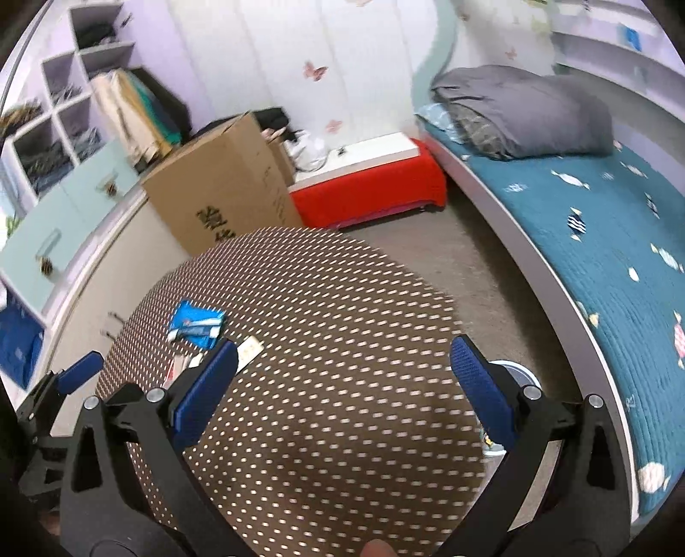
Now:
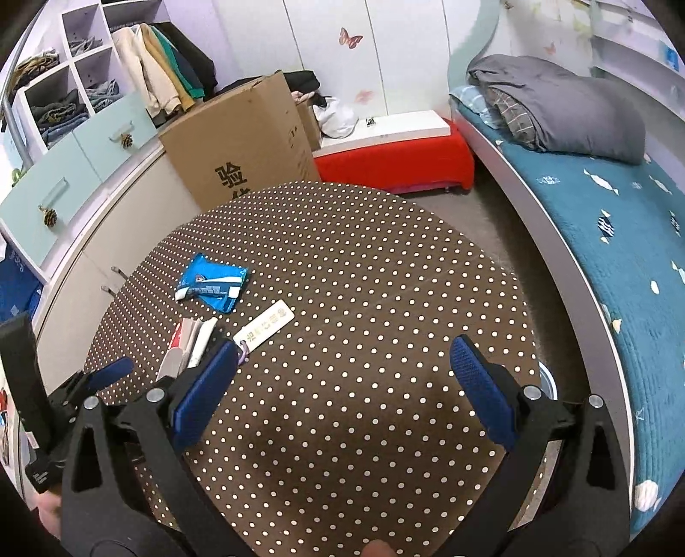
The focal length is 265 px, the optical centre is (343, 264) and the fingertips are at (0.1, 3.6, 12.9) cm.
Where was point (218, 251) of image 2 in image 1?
[201, 296]
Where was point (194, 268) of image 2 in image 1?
[181, 312]
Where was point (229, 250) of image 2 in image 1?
[210, 295]
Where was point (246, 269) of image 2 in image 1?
[224, 312]
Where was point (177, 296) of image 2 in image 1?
[169, 337]
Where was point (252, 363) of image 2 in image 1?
[232, 388]
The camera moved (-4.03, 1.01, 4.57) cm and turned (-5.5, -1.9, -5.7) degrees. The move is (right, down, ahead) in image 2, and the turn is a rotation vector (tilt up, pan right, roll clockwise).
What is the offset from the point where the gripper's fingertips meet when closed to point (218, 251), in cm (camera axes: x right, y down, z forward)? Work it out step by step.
Same point in image 1: (201, 296)
Lens distortion: too large to triangulate
Estimated depth ≈ 31.4 cm
Right of the camera ≈ -16.1 cm
Down from the camera ≈ -1.8 cm
From the fingertips = (right, down, depth) − fingertips = (-16.1, -1.8, 31.4) − (0.1, 3.6, 12.9) = (-16.2, -5.4, 18.5) cm
Between the fingers? no
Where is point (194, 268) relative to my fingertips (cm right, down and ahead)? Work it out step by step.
Same point in image 1: (181, 312)
Lens distortion: too large to triangulate
Estimated depth ≈ 27.6 cm
Right of the camera ≈ -17.6 cm
Down from the camera ≈ 0.4 cm
From the fingertips = (right, down, depth) − fingertips = (-17.6, 0.4, 27.6) − (0.1, 3.6, 12.9) = (-17.7, -3.2, 14.7) cm
Between the fingers? no
